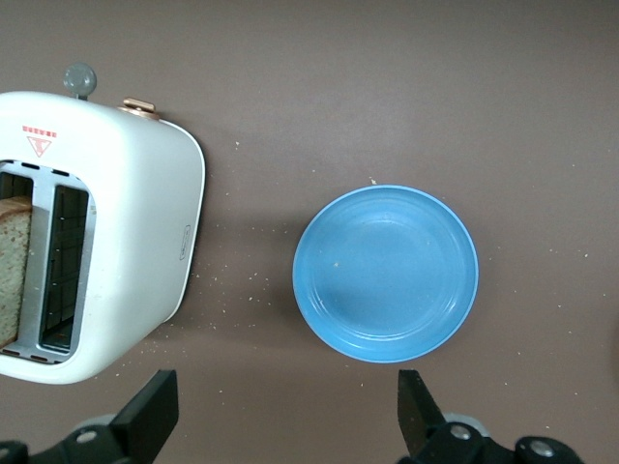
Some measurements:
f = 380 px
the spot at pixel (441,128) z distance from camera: 401 mm.
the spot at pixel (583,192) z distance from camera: 405 mm.
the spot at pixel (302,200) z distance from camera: 420 mm.
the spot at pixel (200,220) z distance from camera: 428 mm.
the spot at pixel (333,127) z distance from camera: 405 mm.
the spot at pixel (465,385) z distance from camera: 448 mm.
